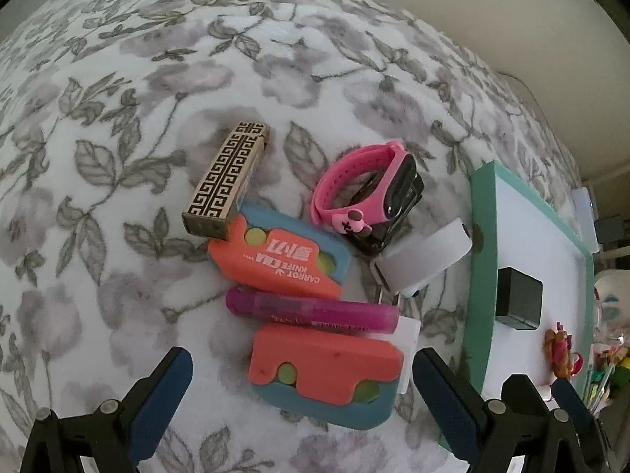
Of the patterned bar at (225,178) and the teal tray at (479,280), the camera is farther from the teal tray.
In the real scene, the patterned bar at (225,178) and the floral bed cover at (83,192) are separated by eleven centimetres, point to point.
The true length of the purple tube at (310,312), not its pixel size, is eight centimetres.
The distance separating the teal tray at (479,280) and the purple tube at (310,312) is roughly fourteen centimetres.
The estimated depth of the floral bed cover at (83,192) from the camera is thirteen centimetres.
